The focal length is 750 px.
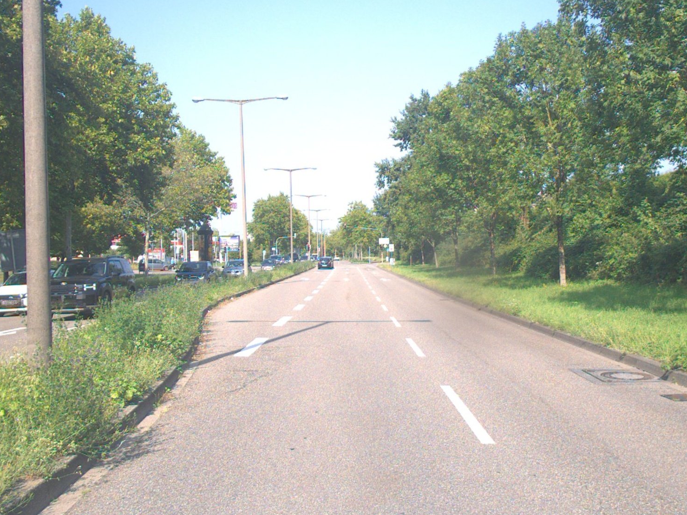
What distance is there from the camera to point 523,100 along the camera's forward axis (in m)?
28.5

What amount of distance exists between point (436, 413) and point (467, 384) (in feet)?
6.38

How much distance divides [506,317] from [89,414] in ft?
53.5

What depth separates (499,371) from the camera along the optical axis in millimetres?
10405

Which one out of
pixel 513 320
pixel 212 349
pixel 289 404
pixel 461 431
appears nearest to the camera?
pixel 461 431

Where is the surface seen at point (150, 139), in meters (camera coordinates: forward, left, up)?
(40.40, 10.24, 5.98)

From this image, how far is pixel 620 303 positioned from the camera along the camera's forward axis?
19519 millimetres

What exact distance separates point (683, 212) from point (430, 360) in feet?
65.4

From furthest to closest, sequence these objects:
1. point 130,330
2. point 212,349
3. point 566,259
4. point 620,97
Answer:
point 566,259
point 620,97
point 212,349
point 130,330

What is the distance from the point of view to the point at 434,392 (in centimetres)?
888

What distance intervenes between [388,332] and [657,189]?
2732 cm

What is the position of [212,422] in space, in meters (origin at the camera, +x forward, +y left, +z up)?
(7.19, 1.23, -1.49)

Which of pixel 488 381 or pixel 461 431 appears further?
pixel 488 381

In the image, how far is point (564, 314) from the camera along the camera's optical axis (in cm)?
1664

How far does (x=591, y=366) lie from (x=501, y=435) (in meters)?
4.99

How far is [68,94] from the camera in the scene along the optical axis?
87.5ft

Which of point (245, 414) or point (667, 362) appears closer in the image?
point (245, 414)

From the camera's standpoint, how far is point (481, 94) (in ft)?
103

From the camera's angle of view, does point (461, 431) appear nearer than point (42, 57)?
Yes

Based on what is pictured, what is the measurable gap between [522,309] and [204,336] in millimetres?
8668

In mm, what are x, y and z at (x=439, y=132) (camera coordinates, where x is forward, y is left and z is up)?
(43286, -5548, 6898)

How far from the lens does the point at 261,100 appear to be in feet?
138

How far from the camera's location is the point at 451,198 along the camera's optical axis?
151ft
